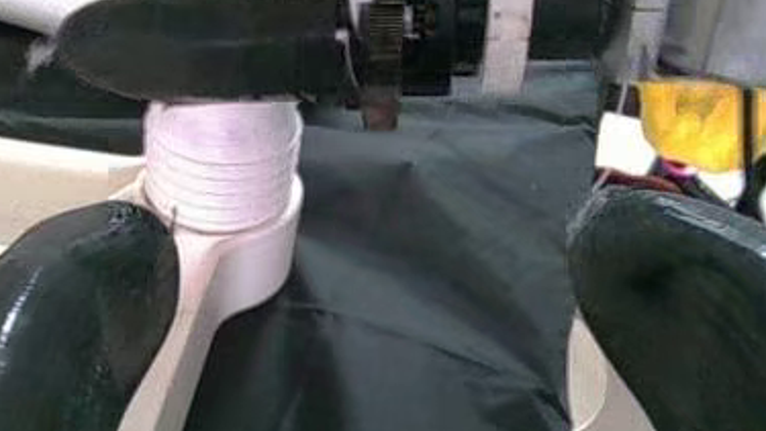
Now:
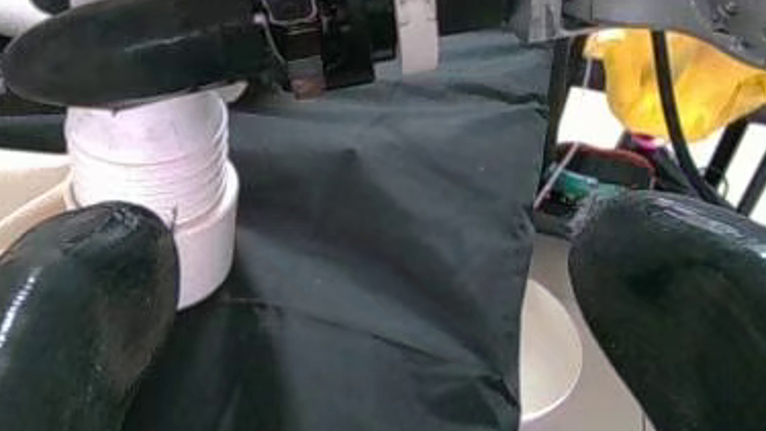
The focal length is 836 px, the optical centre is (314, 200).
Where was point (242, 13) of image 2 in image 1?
[330, 24]
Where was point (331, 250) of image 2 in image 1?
[387, 260]
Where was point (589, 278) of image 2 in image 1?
on the gripper
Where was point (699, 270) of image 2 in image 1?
on the gripper
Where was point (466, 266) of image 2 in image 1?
[519, 282]
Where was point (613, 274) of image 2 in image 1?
on the gripper
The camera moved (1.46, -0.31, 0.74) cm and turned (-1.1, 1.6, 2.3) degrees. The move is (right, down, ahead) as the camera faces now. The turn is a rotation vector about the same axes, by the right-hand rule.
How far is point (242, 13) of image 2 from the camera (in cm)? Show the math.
Match in image 1: (330, 24)
Lens distortion: small
Without the rotation = (330, 24) rotated by (1.1, -1.6, -2.3) degrees = (299, 7)
Disparity in x = 299 - 242 = 57 px
Pixels from centre = 299 - 314 = -15 px
Depth = (focal length * move right - pixels from centre * move ahead) / disparity = (836 * 1.46 - (-15) * 0.74) / 57 = (1220.56 - (-11.1)) / 57 = 1231.66 / 57 = 21.6 cm
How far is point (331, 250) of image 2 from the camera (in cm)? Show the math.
Match in image 1: (387, 260)
Lens distortion: small
Without the rotation = (387, 260) rotated by (1.1, -1.6, -2.3) degrees = (365, 241)
Disparity in x = 365 - 331 = 34 px
Pixels from centre = 365 - 314 = 51 px
Depth = (focal length * move right - pixels from centre * move ahead) / disparity = (836 * 1.46 - 51 * 0.74) / 34 = (1220.56 - 37.74) / 34 = 1182.82 / 34 = 34.8 cm
